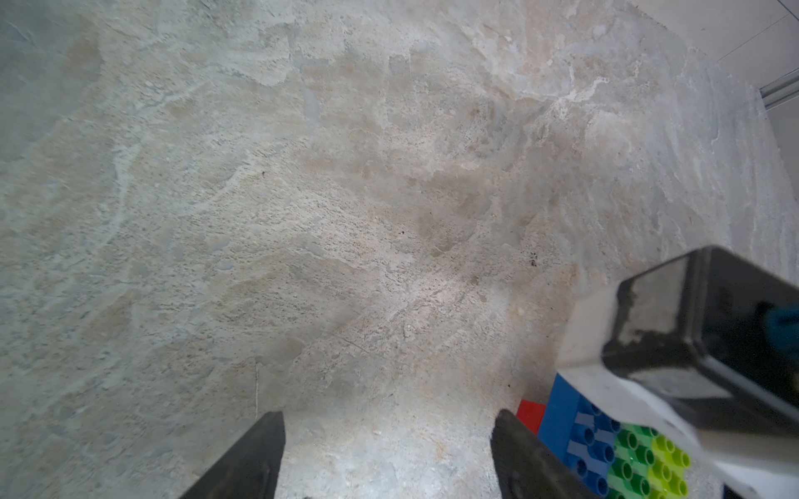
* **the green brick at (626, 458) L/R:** Right.
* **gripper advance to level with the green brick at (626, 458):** 0.7 in.
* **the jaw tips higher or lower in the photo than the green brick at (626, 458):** Higher.
